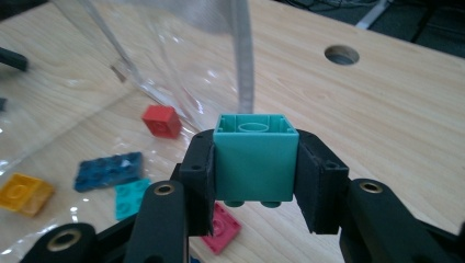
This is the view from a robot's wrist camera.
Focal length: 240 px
Q1. To move the view from the red block at pixel (160, 117) over to the teal toy block at pixel (256, 138), should the frame pan left or right?
A1. Right.

Q2. If the red block at pixel (160, 117) is nudged a bit to the left in the camera view, does the horizontal gap between it and the teal toy block at pixel (256, 138) shrink?
A2. No.

Q3. Is the sign of range_to(the red block at pixel (160, 117)) minus range_to(the teal toy block at pixel (256, 138)) negative or positive?
A3. Positive.

